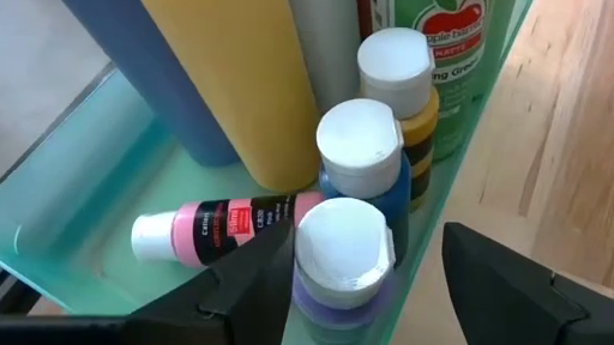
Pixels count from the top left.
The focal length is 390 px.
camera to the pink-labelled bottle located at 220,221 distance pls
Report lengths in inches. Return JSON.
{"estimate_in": 7.3}
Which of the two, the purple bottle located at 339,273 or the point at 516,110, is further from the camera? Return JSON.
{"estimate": "point at 516,110"}
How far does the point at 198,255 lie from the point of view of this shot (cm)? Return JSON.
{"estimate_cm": 18.6}
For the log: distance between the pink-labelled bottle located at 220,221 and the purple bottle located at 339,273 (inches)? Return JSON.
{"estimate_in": 3.9}
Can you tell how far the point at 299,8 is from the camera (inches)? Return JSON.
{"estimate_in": 6.5}
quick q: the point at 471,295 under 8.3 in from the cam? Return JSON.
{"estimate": true}
